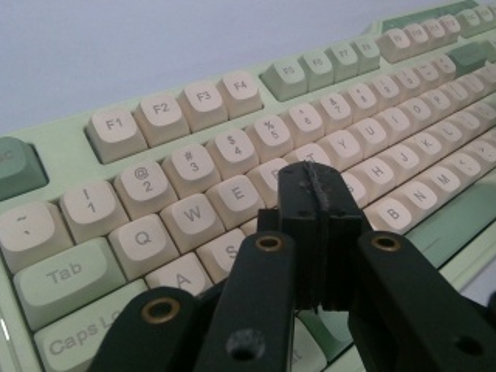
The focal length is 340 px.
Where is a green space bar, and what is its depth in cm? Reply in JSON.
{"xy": [440, 236], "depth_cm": 13.9}
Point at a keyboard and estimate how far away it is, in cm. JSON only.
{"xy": [106, 202], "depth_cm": 11.2}
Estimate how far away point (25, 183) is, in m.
0.11
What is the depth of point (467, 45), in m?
0.22
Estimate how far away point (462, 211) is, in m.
0.15
